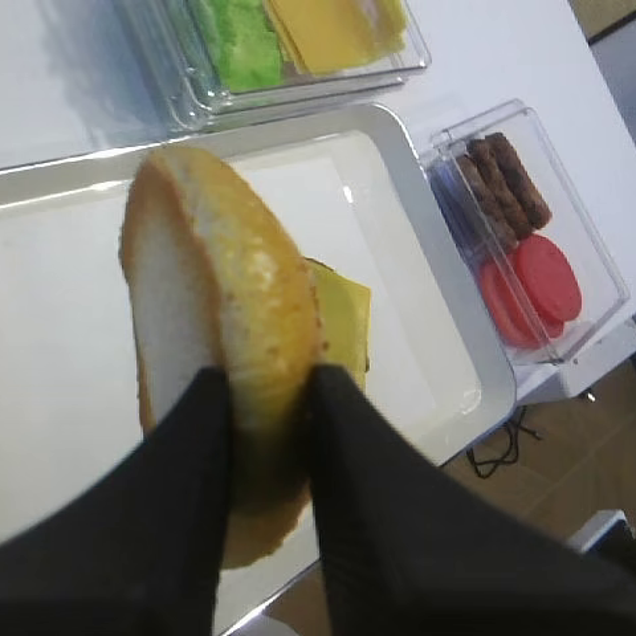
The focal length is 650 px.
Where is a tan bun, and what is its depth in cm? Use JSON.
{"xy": [219, 281], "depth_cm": 11.1}
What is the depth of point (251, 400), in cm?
10.8
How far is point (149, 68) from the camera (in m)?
0.381
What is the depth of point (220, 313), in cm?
11.0
